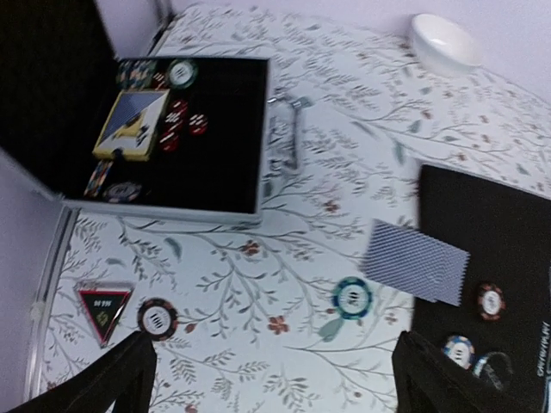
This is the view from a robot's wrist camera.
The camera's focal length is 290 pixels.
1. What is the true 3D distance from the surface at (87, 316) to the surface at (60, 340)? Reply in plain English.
approx 4.6 cm
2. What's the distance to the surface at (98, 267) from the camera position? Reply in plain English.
About 25.4 cm from the camera.
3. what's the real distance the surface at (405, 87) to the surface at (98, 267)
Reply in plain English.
44.2 cm or so.
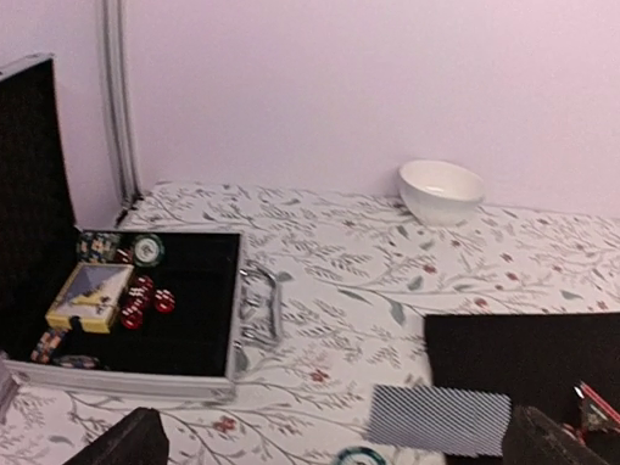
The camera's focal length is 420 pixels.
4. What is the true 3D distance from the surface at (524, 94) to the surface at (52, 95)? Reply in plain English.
approx 58.7 cm
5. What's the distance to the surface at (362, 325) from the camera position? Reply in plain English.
About 39.3 cm from the camera.
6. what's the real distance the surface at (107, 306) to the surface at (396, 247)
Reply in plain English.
33.5 cm or so.
